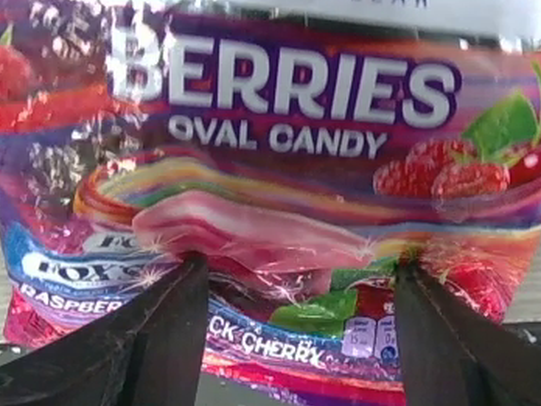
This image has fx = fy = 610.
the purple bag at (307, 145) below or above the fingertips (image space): Above.
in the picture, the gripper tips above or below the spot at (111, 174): Below.
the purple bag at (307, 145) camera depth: 11 centimetres.
